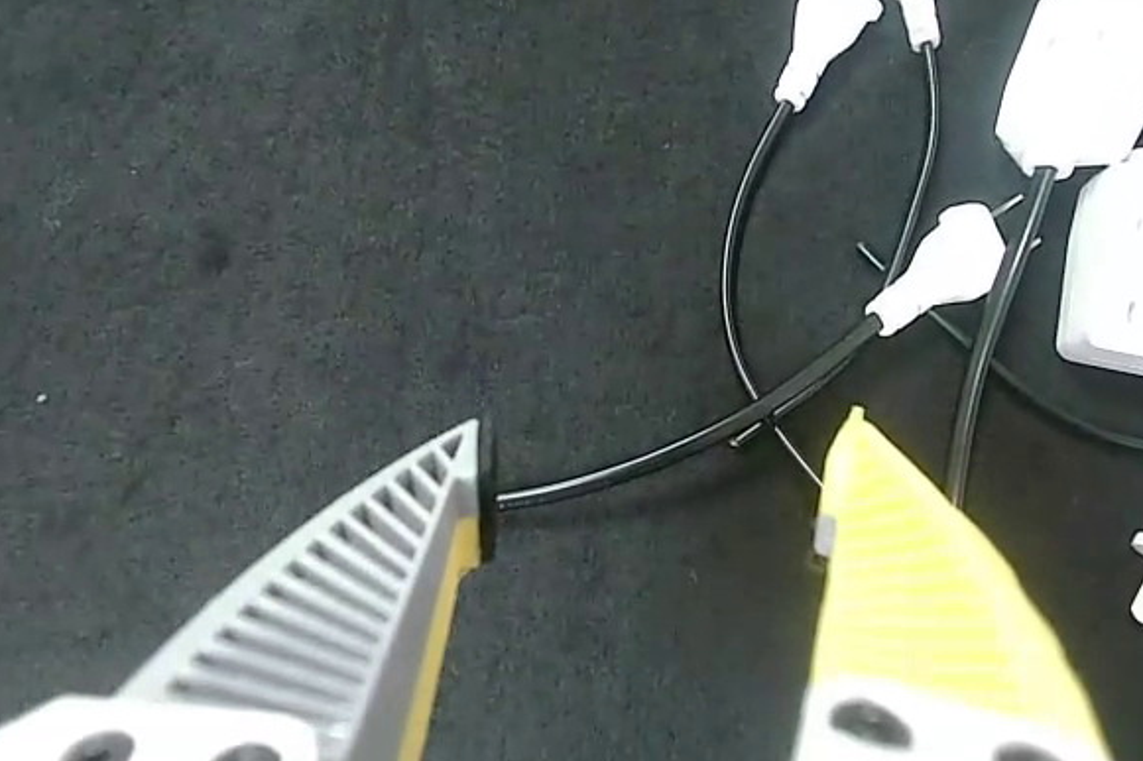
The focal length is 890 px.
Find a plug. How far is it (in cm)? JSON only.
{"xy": [949, 254], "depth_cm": 21.8}
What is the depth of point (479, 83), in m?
0.243
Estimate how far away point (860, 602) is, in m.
0.101
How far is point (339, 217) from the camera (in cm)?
23.5
